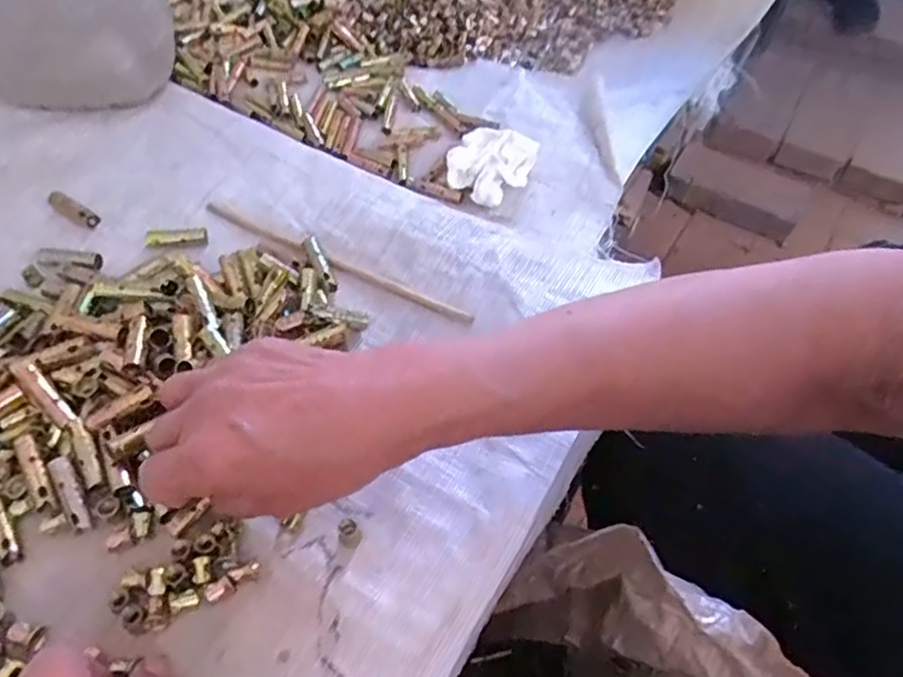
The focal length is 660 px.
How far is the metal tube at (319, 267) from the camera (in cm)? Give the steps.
Endpoints: (306, 237), (335, 291)
Real size ≈ 4.1 cm
Size in pixels = √((335 - 306)² + (291 - 237)²) = 61 px
Depth = focal length × real size / size in pixels = 660 × 4.1 / 61 = 44.4 cm
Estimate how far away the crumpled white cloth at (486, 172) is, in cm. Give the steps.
Endpoints: (445, 157), (537, 157)
Real size ≈ 7.0 cm
Size in pixels = 537 - 445 = 92 px
Depth = focal length × real size / size in pixels = 660 × 7.0 / 92 = 50.2 cm
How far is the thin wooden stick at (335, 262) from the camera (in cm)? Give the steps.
Endpoints: (206, 204), (470, 321)
Real size ≈ 19.2 cm
Size in pixels = √((470 - 206)² + (321 - 204)²) = 289 px
Depth = focal length × real size / size in pixels = 660 × 19.2 / 289 = 43.8 cm
